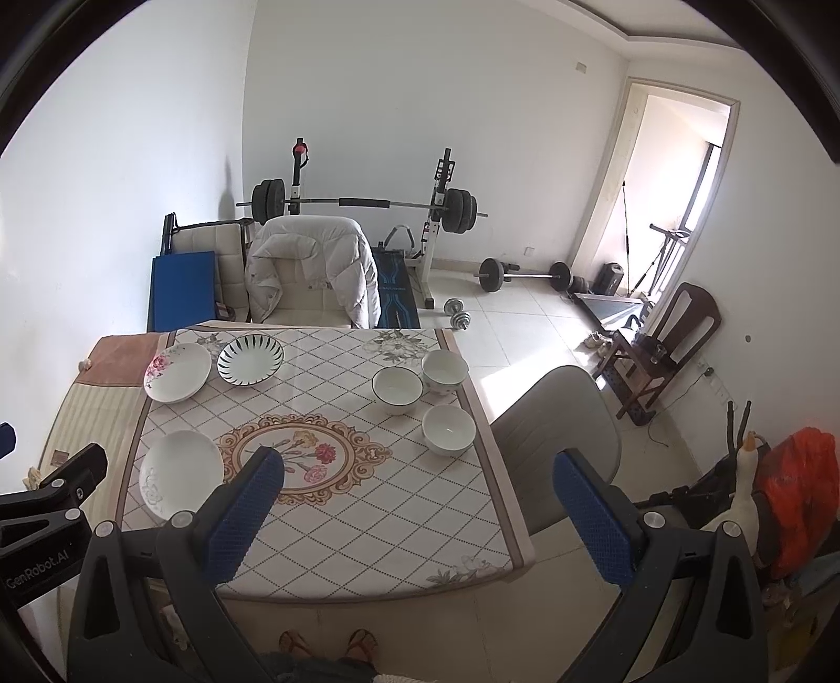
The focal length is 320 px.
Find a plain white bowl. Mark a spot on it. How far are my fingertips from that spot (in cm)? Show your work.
Where the fingertips would meet: pixel (420, 446), depth ~ 12.9 cm
Plain white bowl: pixel (447, 425), depth ~ 72.0 cm
Forward = object depth - fingertip depth = 72.0 - 12.9 = 59.1 cm
Right of the fingertips ~ 6.6 cm
Down from the fingertips ~ 11.9 cm
Total distance = sqrt(forward**2 + right**2 + down**2) = sqrt(59.1**2 + 6.6**2 + 11.9**2) = 60.6 cm
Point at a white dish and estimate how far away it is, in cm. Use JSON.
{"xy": [182, 468], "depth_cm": 51.6}
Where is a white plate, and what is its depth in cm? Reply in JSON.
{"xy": [176, 373], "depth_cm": 68.4}
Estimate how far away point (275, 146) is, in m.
1.833
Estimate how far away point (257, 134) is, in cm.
173.0
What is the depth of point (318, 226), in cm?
122.2
